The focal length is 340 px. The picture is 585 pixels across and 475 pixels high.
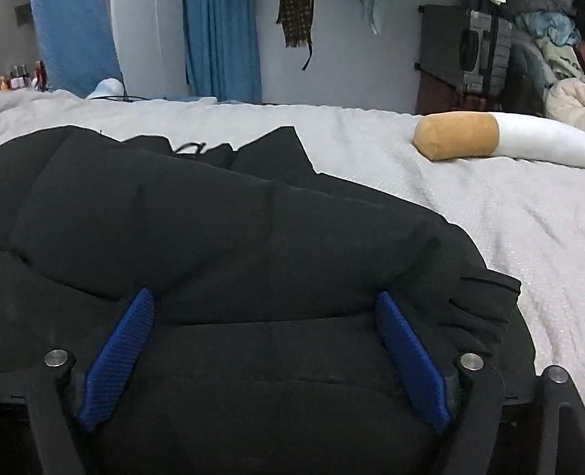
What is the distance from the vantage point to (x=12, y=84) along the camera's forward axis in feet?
2.72

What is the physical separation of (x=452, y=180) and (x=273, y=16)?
172.8 centimetres

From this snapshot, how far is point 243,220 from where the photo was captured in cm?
11.3

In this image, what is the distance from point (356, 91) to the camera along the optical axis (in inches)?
76.49

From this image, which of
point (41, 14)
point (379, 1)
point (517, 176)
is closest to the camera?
point (517, 176)

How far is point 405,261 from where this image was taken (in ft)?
0.36

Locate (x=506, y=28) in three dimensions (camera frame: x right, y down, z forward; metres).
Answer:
(1.019, -0.909, 1.080)

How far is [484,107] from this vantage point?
1.34 meters

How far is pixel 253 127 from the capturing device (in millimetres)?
510

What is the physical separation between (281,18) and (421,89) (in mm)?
1173

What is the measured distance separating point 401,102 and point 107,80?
5.712 feet

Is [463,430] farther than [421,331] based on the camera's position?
No

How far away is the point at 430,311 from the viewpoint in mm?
109

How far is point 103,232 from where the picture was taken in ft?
0.36

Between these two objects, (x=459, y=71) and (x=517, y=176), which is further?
(x=459, y=71)

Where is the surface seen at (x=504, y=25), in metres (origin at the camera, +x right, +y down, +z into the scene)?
(1.010, -0.919, 1.074)

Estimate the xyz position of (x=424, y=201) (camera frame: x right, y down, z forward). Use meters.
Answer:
(0.152, -0.038, 0.363)

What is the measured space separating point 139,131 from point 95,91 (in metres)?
0.59

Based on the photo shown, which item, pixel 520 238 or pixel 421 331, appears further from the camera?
pixel 520 238

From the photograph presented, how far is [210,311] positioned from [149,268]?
26 mm

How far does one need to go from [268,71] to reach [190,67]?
476 mm

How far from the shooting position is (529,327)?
232 mm

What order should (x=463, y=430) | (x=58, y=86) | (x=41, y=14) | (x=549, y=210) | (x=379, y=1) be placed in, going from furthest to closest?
(x=379, y=1), (x=58, y=86), (x=41, y=14), (x=549, y=210), (x=463, y=430)
